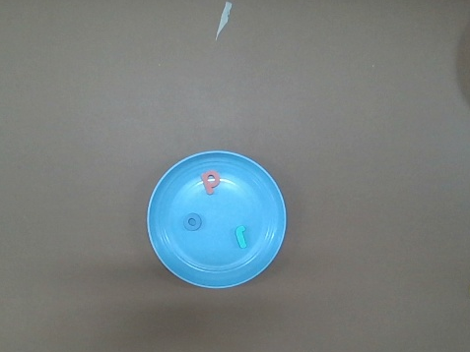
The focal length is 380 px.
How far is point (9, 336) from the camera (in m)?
0.578
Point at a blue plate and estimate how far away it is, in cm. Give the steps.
Pixel: (217, 208)
Opposite edges: (148, 219), (285, 219)
Apparent size = 285 − 148 = 137 px
Real size ≈ 19.5 cm
Distance = focal length × real size ÷ apparent size = 380 × 19.5 ÷ 137 = 54.1 cm
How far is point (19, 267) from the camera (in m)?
0.567
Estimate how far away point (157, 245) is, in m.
0.545
